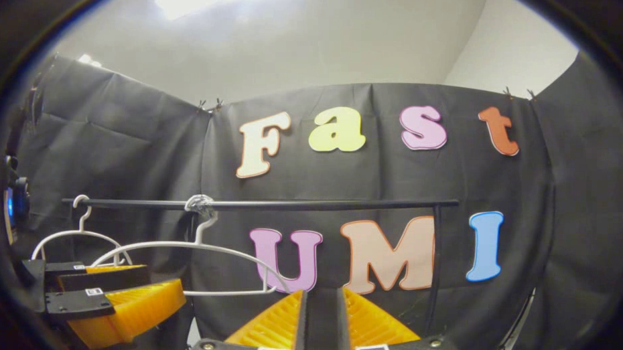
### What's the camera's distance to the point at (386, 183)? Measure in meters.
0.759 meters

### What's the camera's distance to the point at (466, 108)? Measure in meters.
0.779 meters

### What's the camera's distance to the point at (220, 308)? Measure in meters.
0.697 meters

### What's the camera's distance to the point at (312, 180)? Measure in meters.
0.847 meters

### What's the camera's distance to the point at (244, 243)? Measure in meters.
0.816 meters

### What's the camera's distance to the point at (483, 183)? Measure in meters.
0.627 meters

